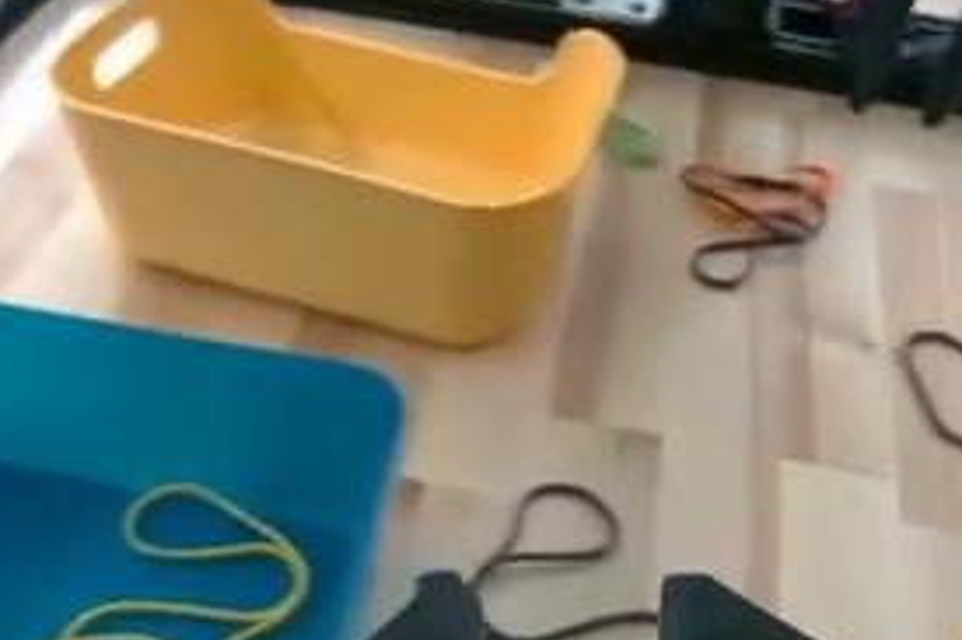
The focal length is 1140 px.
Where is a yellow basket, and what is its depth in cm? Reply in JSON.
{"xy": [232, 99], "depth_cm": 52.3}
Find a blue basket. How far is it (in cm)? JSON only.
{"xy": [22, 414], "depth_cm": 37.1}
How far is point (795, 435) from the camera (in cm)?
42.6
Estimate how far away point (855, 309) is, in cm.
48.1
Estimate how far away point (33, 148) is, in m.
0.52
